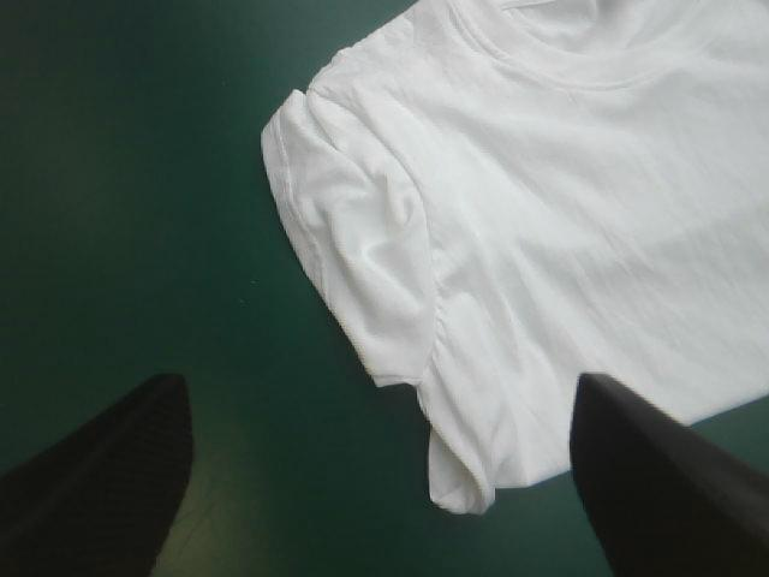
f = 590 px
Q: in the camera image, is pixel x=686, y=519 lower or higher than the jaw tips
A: lower
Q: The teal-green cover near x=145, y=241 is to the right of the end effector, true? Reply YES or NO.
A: NO
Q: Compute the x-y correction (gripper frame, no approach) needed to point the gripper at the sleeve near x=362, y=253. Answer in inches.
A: left: 0.4 in / down: 1.6 in
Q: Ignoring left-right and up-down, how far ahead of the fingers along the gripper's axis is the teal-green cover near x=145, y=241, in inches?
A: 9.9 in
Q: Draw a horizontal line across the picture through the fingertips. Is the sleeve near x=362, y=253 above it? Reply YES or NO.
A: YES
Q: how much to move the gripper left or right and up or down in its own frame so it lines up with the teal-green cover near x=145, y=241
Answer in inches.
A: left: 5.7 in / down: 1.9 in
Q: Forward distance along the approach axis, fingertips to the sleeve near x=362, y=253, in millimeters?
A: 207 mm
